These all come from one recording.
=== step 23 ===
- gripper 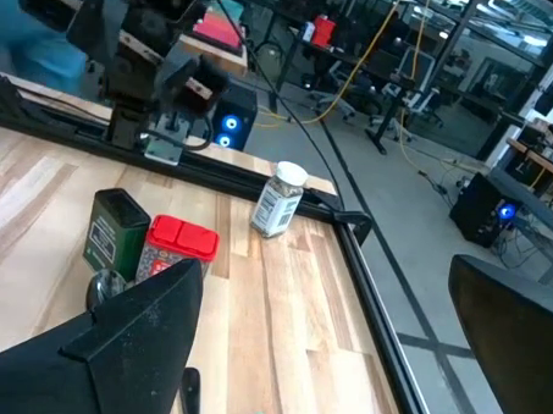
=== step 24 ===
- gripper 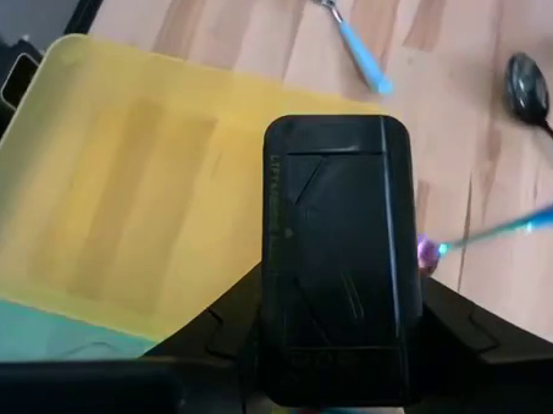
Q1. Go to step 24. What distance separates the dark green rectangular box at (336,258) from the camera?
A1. The picture puts the dark green rectangular box at (336,258) at a depth of 7.6 cm.

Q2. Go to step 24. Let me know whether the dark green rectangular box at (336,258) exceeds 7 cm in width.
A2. No

